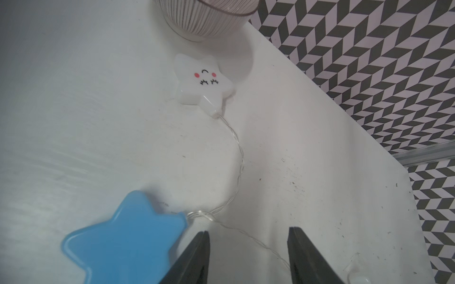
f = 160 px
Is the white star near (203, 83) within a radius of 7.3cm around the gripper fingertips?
No.
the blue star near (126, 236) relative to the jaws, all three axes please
Roughly 6.4cm left, 0.2cm down and 0.0cm forward.
